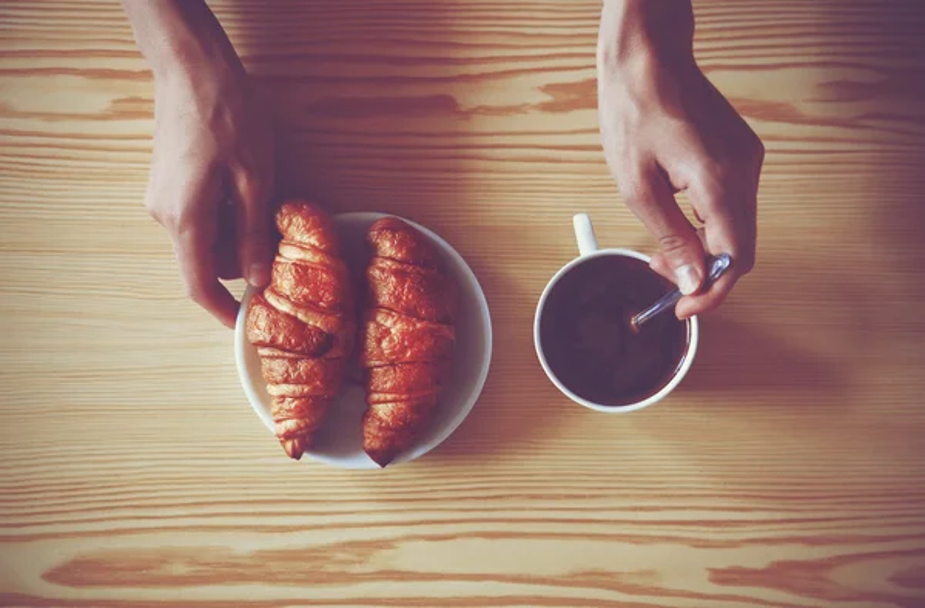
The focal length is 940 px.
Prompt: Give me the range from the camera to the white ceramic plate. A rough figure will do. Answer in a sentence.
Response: From where the picture was taken, the white ceramic plate is about 55 cm away.

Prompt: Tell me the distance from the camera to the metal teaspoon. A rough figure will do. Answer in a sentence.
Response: The distance from the camera to the metal teaspoon is 51 cm.

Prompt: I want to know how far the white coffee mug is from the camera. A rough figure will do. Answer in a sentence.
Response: From the viewpoint of this photo, the white coffee mug is 52 cm away.

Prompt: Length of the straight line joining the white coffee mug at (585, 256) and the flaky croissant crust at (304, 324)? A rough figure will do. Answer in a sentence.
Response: Measured in 3D, the distance from the white coffee mug at (585, 256) to the flaky croissant crust at (304, 324) is 16 cm.

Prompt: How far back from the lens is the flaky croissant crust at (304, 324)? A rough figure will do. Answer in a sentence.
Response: The flaky croissant crust at (304, 324) sits 50 cm from the camera.

